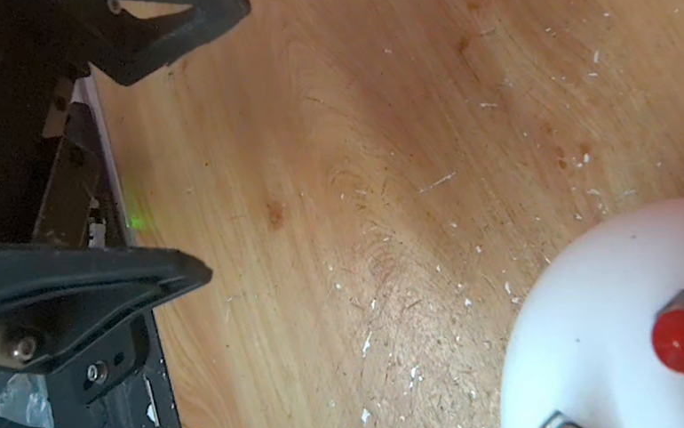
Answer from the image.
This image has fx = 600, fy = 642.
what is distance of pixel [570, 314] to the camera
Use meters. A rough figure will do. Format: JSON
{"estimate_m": 0.15}

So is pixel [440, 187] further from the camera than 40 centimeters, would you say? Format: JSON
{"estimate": false}

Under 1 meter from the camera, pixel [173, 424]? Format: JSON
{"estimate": true}

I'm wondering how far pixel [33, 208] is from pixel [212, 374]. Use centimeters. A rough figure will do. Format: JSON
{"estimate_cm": 22}

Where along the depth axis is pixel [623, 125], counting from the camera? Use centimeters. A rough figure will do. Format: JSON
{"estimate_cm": 24}

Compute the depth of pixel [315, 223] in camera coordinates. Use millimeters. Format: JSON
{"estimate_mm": 335}

